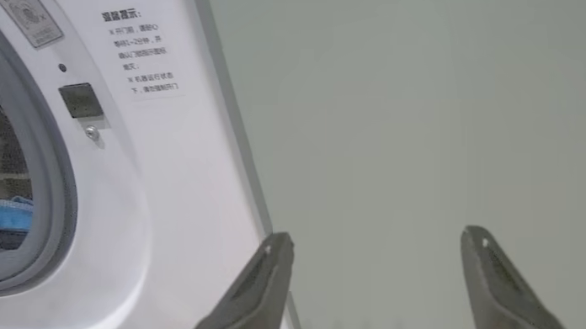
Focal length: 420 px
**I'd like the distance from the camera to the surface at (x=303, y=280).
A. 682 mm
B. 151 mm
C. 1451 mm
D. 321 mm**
D

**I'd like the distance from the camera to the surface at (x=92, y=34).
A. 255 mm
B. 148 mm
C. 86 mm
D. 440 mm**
A

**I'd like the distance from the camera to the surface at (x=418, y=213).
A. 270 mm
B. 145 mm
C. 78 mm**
A

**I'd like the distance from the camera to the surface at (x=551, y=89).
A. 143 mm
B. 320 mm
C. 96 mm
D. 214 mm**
D

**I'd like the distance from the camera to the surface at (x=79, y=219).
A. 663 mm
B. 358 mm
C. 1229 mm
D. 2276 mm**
B

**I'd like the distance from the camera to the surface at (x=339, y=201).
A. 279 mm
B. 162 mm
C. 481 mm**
A

